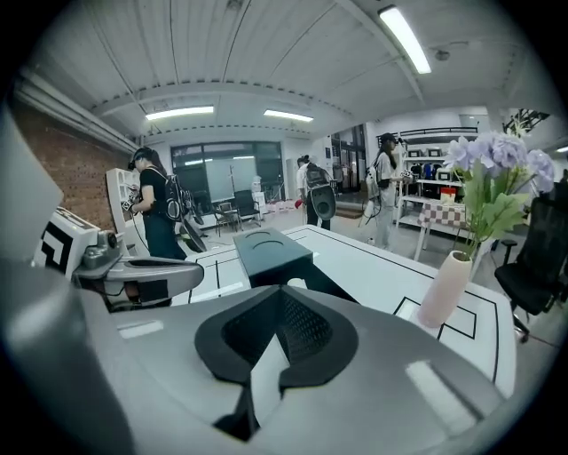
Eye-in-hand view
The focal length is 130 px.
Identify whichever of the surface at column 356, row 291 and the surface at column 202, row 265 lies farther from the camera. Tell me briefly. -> The surface at column 202, row 265.
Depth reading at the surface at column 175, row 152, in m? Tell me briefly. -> 3.020 m.
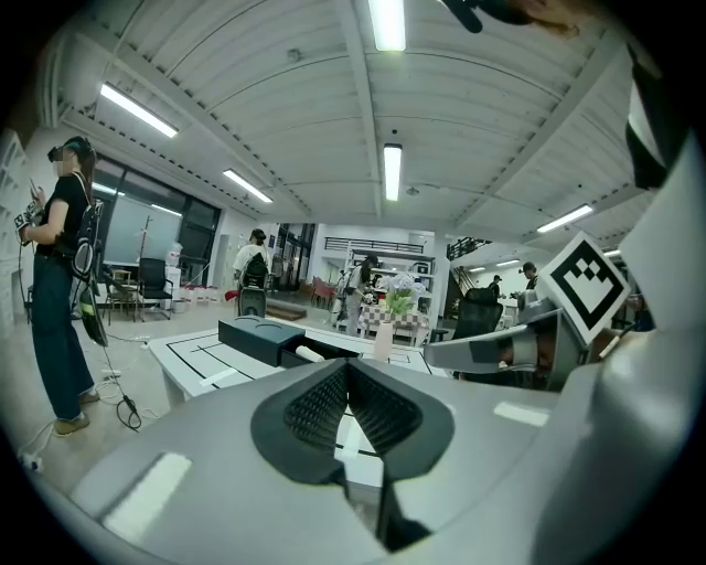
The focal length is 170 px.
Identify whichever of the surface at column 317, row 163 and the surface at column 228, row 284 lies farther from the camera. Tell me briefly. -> The surface at column 228, row 284.
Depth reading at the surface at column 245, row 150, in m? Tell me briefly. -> 1.947 m.
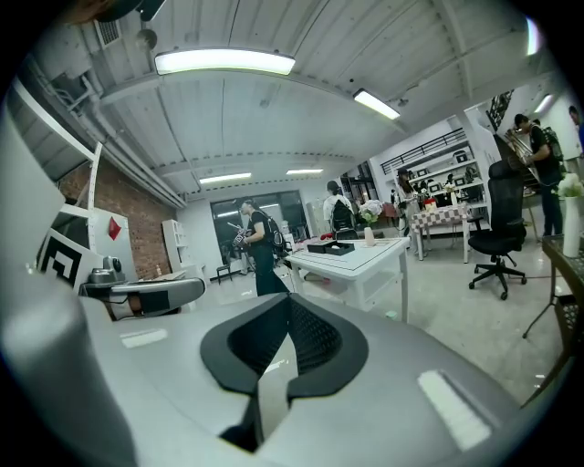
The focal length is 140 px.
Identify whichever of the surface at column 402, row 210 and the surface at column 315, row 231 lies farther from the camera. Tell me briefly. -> The surface at column 315, row 231.
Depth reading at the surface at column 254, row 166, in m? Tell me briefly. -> 3.509 m.
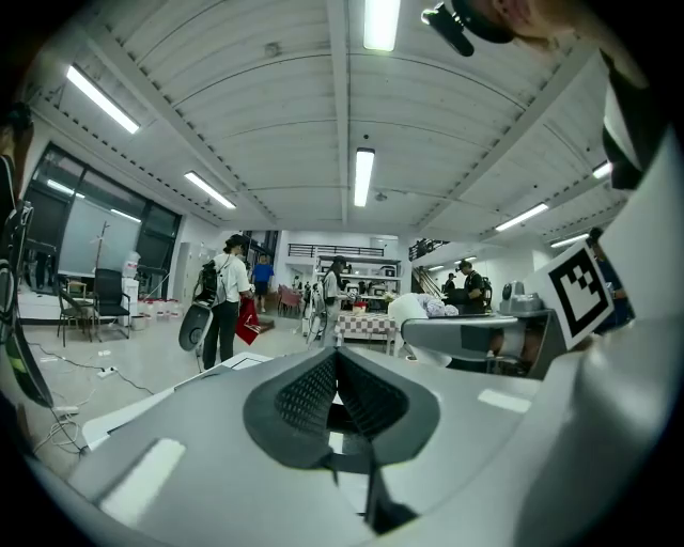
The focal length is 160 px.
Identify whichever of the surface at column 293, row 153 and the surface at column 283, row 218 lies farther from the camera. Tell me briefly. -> The surface at column 283, row 218.
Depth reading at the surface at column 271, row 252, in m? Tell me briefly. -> 4.667 m.
